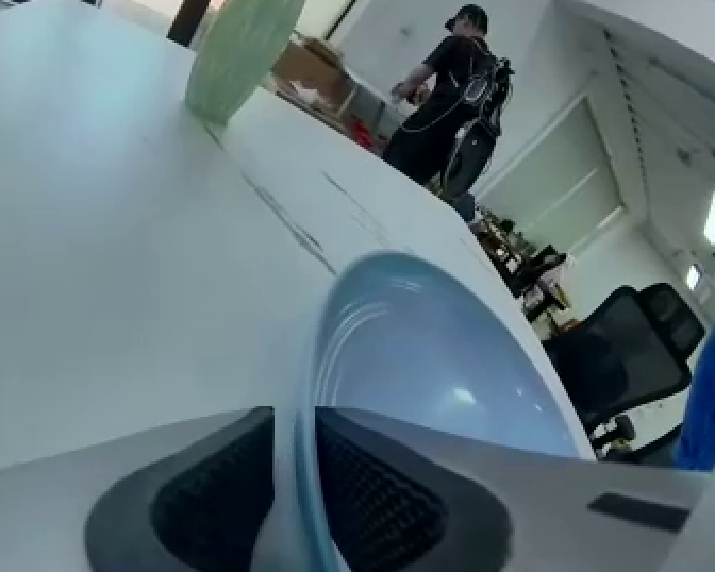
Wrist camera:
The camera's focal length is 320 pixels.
Give me the range from the camera to point (279, 169). Measure in inches.
9.5
How far from the camera would you say point (101, 256) is (inches)?
3.9
Can you tell how far point (58, 407) is from the camera (inches)?
2.7
Compute the norm of the vector from point (543, 245) to point (101, 256). Measure in inches.
216.7
delta depth point (543, 245) vs point (173, 5) (inches)?
128.2
